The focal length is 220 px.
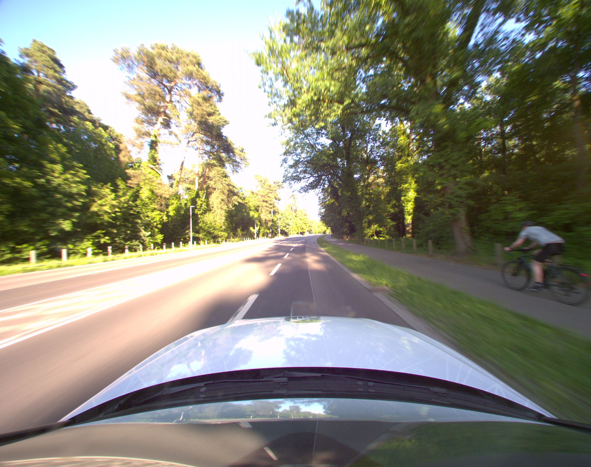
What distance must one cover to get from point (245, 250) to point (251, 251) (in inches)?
110

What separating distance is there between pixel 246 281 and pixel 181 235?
26.8 metres

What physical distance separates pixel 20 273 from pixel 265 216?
49.8 meters

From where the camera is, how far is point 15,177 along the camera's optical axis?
1195 cm

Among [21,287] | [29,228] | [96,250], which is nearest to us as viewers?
[21,287]

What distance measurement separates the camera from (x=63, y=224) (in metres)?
14.5

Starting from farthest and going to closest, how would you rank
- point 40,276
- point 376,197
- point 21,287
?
point 376,197, point 40,276, point 21,287

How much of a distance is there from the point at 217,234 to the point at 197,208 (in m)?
6.44

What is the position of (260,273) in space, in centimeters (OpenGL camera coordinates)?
(-152, -157, -854)

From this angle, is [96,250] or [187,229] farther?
[187,229]

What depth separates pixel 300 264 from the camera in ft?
35.4

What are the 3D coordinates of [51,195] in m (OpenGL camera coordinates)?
(-16.40, 2.37, -14.63)

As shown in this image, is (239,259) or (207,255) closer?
(239,259)

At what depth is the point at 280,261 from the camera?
12.2 m

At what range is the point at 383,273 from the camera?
740 centimetres

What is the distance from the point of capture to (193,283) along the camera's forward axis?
6803mm

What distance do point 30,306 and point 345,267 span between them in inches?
373

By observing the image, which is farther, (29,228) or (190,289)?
(29,228)

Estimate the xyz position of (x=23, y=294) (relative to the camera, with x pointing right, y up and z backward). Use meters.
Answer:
(-7.35, -1.64, -5.89)

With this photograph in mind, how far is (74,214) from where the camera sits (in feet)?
48.6

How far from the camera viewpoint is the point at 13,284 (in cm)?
734

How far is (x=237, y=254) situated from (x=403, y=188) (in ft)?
61.1

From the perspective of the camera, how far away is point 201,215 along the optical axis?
112ft
